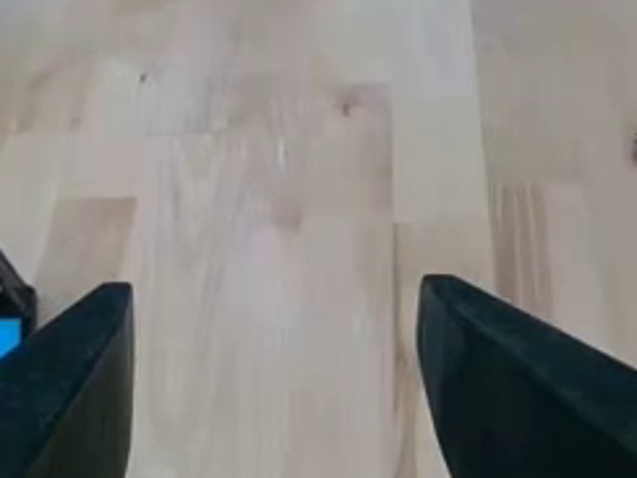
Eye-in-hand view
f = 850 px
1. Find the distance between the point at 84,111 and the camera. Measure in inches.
Roughly 20.2 in from the viewpoint.
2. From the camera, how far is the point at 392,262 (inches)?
I'd estimate 17.0 in.
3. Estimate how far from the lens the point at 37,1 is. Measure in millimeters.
I'd say 578 mm.
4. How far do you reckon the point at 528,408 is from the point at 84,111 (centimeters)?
approx 47.1 cm
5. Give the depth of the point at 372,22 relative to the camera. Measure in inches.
Its depth is about 20.7 in.
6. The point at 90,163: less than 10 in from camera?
nope
